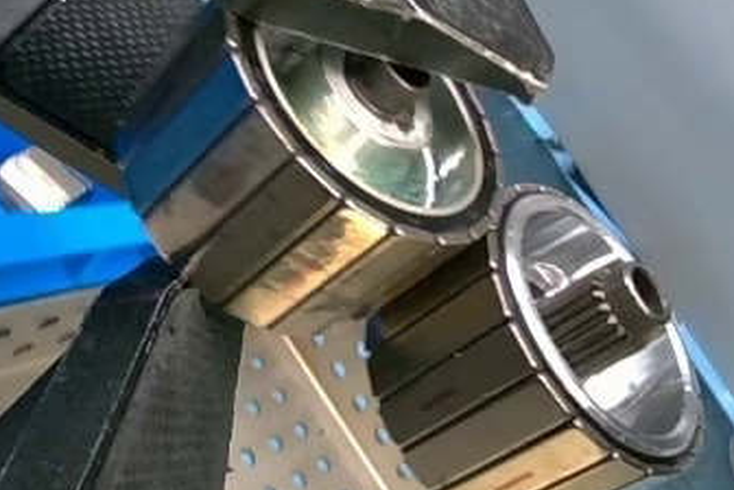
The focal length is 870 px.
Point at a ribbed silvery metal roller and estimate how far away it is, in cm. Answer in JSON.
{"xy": [534, 381], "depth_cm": 9.1}
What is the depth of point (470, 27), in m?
0.083
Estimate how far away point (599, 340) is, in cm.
10.2
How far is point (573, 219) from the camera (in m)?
0.105
